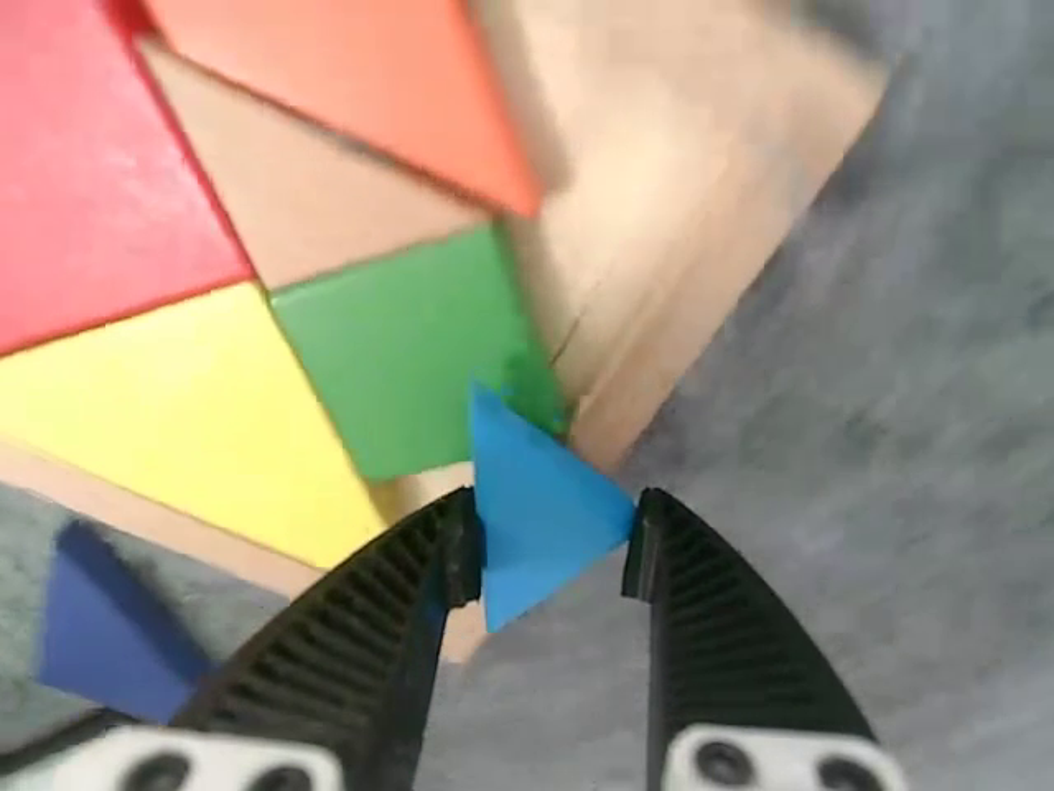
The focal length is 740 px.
Kindly provide the distance between the green square at (412,348) and the light blue triangle at (531,480). Measure in m. Answer in JSON.
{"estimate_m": 0.027}
Planning a pinch grasp: is the green square narrower than the 0.024 m finger gap? Answer in JSON.
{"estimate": false}
